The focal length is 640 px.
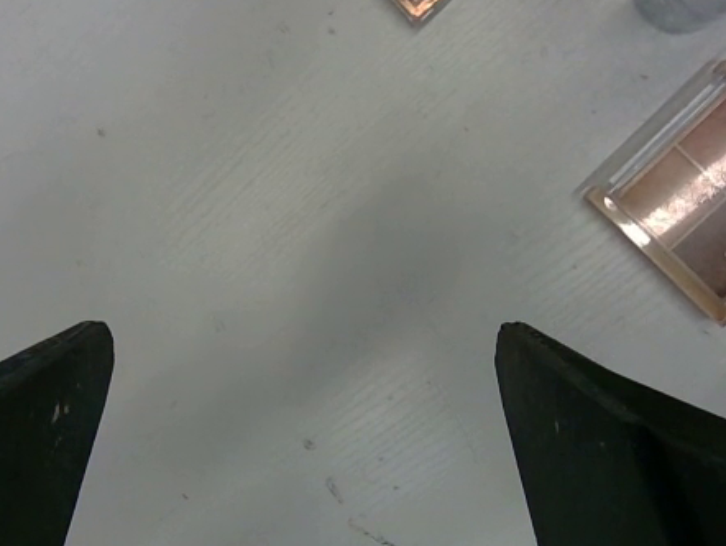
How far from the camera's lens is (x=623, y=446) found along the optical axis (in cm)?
9.0

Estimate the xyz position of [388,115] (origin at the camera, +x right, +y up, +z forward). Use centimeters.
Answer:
(0.9, 5.9, 24.2)

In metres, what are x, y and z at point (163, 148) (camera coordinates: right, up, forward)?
(-0.080, 0.050, 0.253)

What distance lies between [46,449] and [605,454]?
9.5cm

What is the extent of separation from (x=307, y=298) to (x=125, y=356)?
84mm

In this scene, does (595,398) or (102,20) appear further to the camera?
(102,20)

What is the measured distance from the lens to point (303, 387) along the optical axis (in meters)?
0.263

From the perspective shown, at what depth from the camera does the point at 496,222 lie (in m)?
0.245

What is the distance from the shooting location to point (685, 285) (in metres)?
0.236

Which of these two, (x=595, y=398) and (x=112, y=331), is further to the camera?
(x=112, y=331)

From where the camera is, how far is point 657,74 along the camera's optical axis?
0.760 ft

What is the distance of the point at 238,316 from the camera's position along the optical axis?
261 millimetres

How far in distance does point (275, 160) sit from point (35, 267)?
0.377 ft

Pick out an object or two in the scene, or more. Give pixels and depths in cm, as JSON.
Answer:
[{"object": "brown palette", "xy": [720, 185], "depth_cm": 23.0}]

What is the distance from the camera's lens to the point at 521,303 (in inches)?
9.80

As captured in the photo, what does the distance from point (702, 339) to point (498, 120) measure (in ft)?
0.365

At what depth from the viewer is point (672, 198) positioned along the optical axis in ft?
0.762

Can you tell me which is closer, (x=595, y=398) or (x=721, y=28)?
(x=595, y=398)
